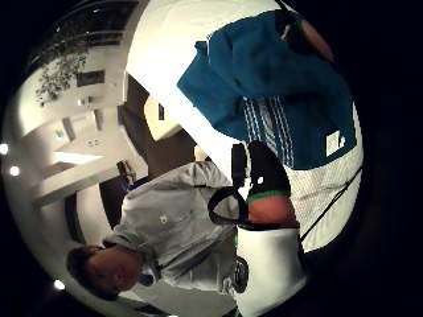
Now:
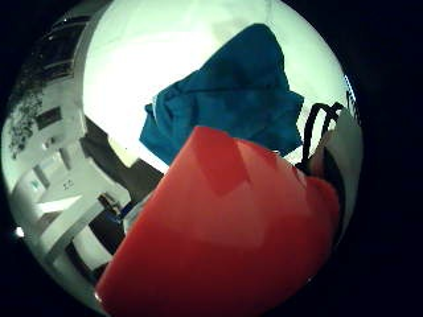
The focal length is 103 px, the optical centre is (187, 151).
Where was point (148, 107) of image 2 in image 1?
[200, 44]
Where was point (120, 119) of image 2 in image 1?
[162, 67]
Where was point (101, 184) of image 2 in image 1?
[125, 152]
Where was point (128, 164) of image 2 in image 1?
[157, 138]
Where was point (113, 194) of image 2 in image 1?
[132, 164]
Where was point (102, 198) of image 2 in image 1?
[121, 165]
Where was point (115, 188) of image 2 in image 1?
[137, 160]
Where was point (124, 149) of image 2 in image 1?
[158, 119]
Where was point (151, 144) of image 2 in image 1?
[193, 89]
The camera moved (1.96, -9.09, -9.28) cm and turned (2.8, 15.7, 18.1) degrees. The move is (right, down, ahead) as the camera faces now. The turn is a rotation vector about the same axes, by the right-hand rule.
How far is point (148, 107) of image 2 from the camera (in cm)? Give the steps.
Same point in image 1: (200, 44)
Lens distortion: too large to triangulate
Depth by eye ≈ 24.7 cm
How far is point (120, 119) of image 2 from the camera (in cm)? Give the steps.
Same point in image 1: (162, 67)
Lens distortion: too large to triangulate
Depth by eye ≈ 33.0 cm
